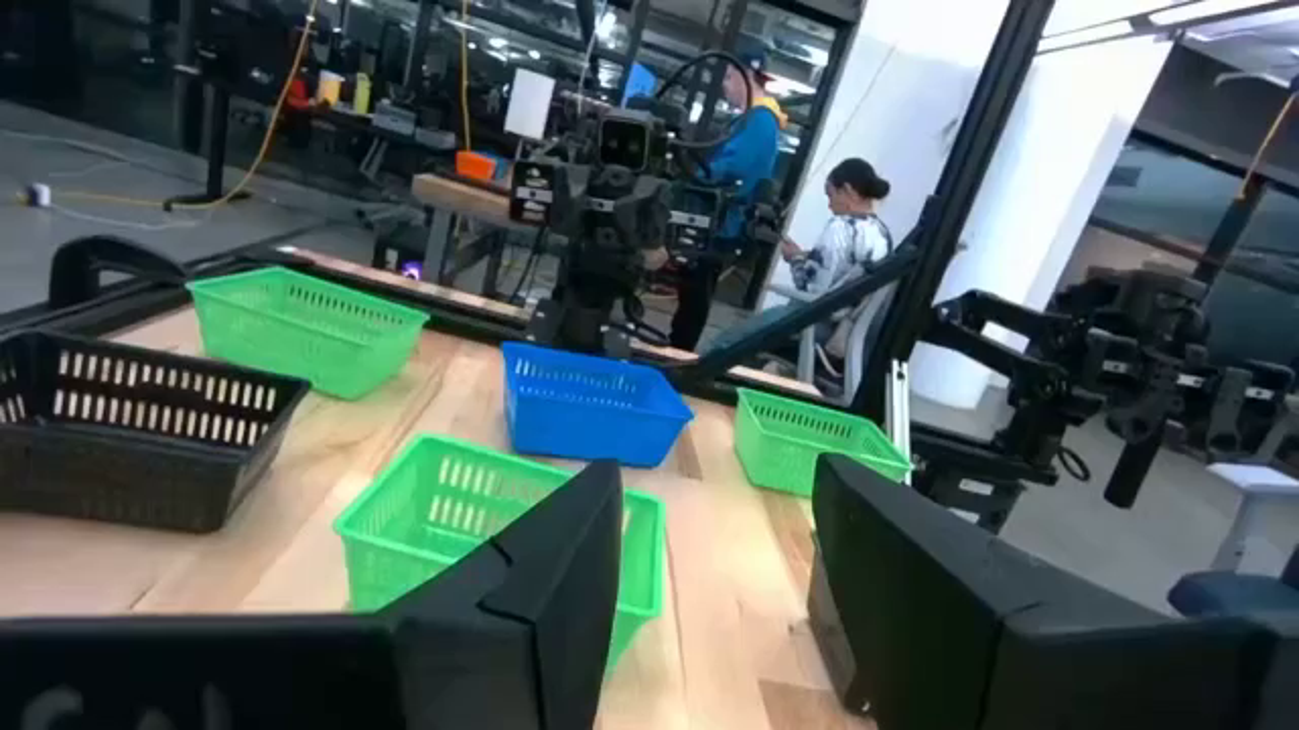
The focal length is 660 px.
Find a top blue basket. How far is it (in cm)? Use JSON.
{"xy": [593, 406], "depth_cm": 52.5}
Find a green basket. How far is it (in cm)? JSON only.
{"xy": [291, 325], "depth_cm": 50.0}
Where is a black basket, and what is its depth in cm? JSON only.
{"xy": [143, 416], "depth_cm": 39.5}
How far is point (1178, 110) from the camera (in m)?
4.14
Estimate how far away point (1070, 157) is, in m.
4.03
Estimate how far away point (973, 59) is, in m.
4.08
